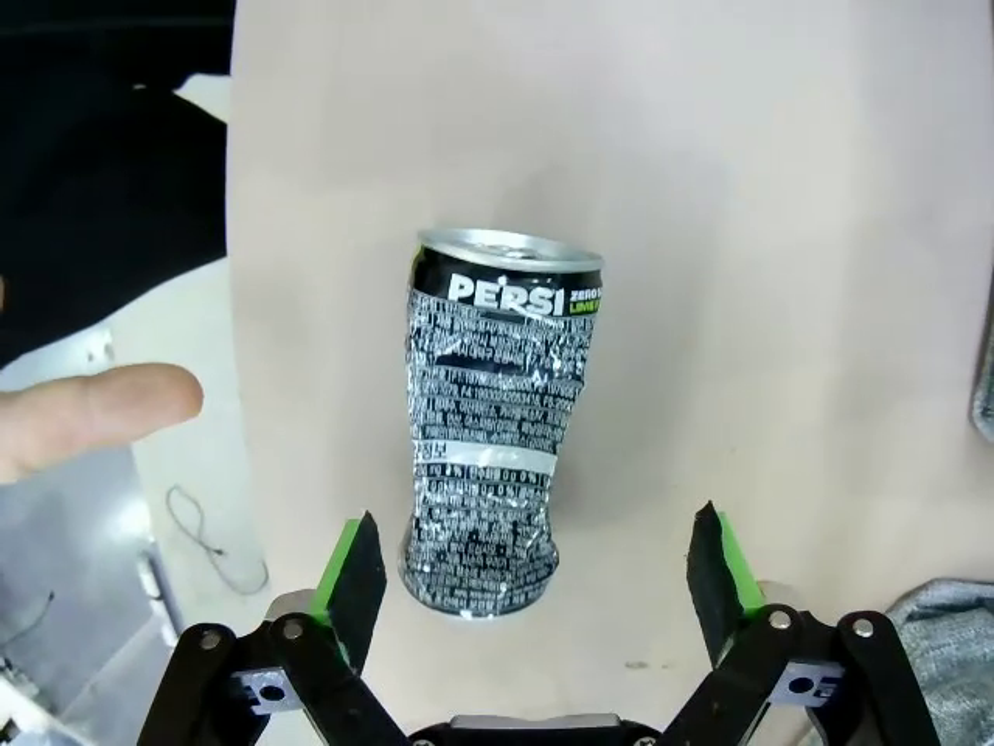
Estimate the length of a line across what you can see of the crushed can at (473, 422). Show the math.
Real size ≈ 4.1 cm
Opposite edges: (409, 412), (562, 437)
Size in pixels = √((562 - 409)² + (437 - 412)²) = 155 px
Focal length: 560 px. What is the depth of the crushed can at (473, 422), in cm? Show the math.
Depth = focal length × real size / size in pixels = 560 × 4.1 / 155 = 14.8 cm
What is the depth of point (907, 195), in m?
0.14
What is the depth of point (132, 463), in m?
1.48
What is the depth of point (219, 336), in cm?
120.2
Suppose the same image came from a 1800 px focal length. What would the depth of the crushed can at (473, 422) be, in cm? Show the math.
Depth = focal length × real size / size in pixels = 1800 × 4.1 / 155 = 47.6 cm
